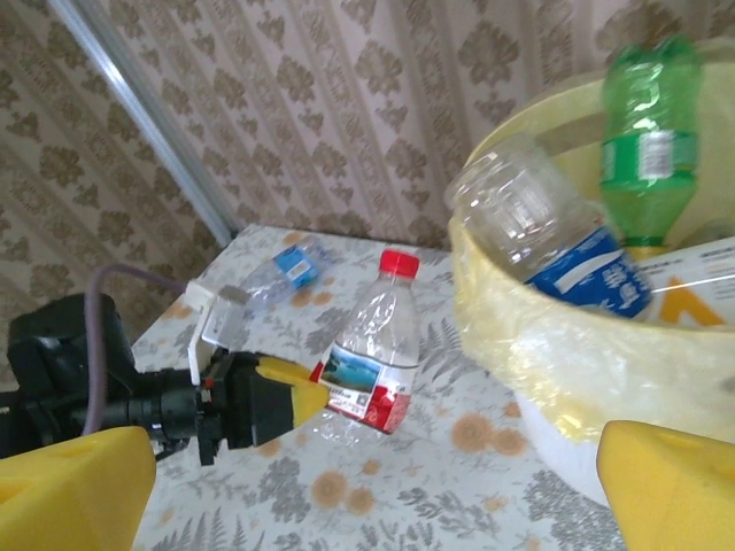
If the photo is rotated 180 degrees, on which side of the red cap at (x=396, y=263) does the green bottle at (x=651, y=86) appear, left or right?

left

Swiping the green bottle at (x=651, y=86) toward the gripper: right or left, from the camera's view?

left

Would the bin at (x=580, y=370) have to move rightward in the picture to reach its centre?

no

